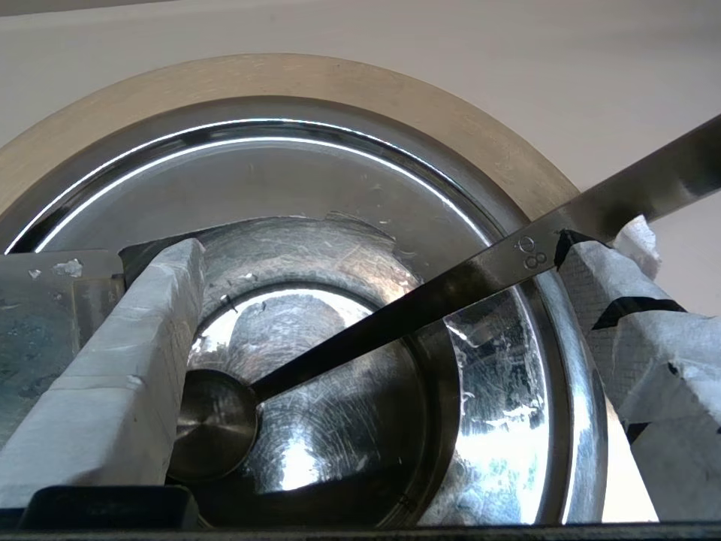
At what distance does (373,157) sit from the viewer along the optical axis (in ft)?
0.65

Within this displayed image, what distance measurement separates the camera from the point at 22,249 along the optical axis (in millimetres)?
170

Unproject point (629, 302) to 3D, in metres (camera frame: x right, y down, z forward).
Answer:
(0.050, 0.006, 0.092)

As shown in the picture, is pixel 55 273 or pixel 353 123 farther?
pixel 353 123

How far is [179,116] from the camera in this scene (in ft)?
0.64

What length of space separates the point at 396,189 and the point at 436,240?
2.6 centimetres

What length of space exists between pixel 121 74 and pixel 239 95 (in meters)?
0.05

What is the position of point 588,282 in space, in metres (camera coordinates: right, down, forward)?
(0.048, 0.002, 0.104)

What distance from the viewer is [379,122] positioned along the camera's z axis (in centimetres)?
20.4

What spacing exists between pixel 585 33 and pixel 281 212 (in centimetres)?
17.1

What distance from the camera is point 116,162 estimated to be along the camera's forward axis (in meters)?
0.19

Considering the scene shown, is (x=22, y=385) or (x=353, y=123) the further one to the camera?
(x=353, y=123)

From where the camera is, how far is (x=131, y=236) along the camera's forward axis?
186 millimetres

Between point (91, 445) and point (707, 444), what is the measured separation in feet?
0.28

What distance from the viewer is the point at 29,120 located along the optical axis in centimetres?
19.5

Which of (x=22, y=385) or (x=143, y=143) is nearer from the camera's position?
(x=22, y=385)

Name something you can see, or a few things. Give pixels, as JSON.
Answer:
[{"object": "slanting ladle handle", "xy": [689, 165]}]

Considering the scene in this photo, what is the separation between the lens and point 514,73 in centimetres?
22.4
